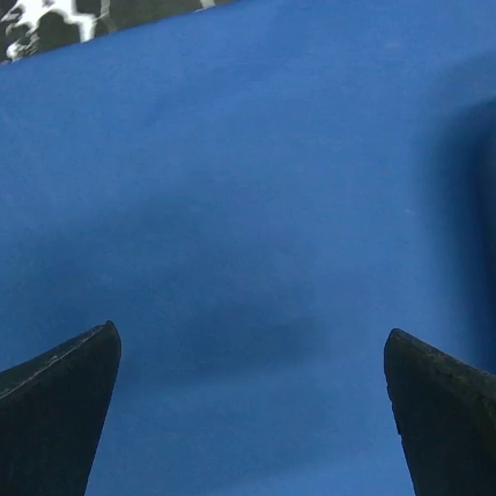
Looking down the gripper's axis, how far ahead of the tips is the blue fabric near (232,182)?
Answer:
approximately 74 mm
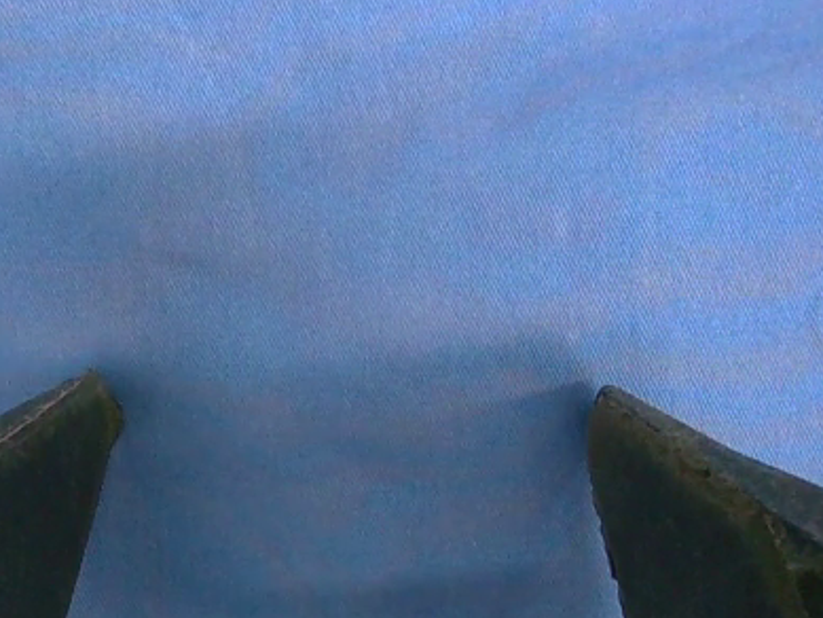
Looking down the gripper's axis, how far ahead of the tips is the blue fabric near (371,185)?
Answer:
approximately 29 mm
